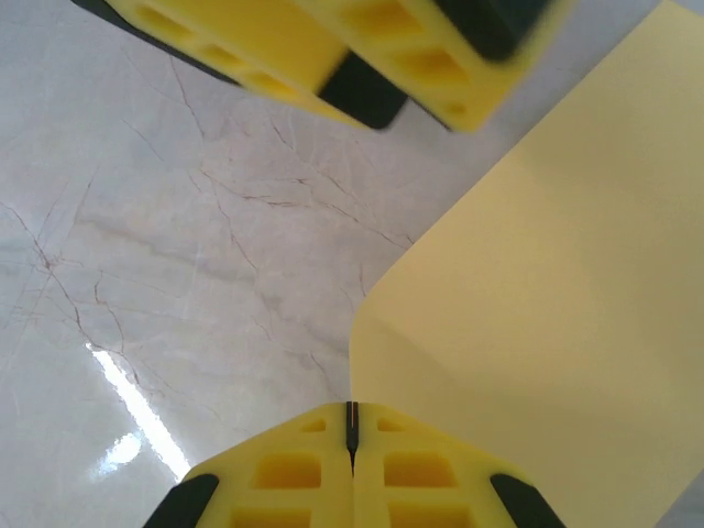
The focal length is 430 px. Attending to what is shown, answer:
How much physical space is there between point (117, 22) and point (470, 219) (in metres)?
0.10

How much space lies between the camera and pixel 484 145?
14.2cm

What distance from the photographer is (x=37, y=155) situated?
152mm

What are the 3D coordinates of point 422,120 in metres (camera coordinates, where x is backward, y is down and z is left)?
(-0.145, -0.049, -0.026)

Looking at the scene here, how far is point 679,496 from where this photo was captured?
119 millimetres

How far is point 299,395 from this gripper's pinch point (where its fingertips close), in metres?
0.04

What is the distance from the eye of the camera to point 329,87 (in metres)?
0.09

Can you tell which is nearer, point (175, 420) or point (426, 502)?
point (426, 502)

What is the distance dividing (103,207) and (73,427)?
0.235 feet

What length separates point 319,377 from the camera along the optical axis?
0.13 m

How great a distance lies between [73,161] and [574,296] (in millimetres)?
172

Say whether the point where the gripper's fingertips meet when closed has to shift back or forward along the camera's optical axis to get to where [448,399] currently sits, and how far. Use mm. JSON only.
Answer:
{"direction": "forward", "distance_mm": 32}

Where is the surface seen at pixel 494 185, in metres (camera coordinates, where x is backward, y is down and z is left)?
(-0.138, -0.026, -0.047)

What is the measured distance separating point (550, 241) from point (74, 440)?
0.523 feet

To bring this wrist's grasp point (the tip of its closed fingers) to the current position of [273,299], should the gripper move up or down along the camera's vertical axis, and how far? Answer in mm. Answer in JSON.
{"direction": "up", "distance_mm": 24}

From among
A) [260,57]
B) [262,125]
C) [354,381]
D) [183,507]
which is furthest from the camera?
[262,125]

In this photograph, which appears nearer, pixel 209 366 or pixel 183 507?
pixel 183 507

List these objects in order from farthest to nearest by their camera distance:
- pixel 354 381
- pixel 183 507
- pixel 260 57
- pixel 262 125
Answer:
pixel 262 125 → pixel 354 381 → pixel 260 57 → pixel 183 507

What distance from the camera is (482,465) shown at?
0.06 meters

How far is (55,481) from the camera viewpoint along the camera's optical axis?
13.0 centimetres

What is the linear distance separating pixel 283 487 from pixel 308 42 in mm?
82

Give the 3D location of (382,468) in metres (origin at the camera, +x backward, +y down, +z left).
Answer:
(-0.065, 0.031, -0.005)

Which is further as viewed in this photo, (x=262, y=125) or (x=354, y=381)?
(x=262, y=125)

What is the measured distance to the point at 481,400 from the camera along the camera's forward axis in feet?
0.41

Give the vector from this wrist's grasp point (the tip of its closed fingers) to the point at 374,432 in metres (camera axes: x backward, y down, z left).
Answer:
(0.017, -0.006, -0.003)

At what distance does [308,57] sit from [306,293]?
7.2 cm

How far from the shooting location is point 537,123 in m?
0.14
